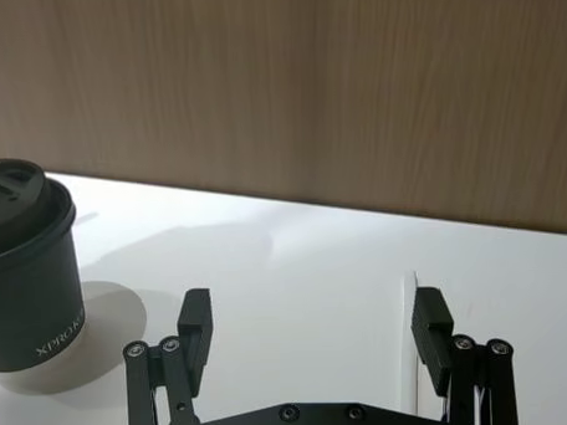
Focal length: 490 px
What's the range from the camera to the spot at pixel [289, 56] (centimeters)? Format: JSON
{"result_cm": 36.8}
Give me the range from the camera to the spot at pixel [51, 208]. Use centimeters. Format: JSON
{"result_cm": 25.0}
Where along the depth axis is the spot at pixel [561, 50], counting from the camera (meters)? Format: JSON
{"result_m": 0.318}
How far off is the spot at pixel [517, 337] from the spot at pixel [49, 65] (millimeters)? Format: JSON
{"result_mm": 430}
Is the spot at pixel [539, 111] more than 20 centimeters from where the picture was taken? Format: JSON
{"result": true}
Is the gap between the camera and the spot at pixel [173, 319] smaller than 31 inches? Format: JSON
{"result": true}
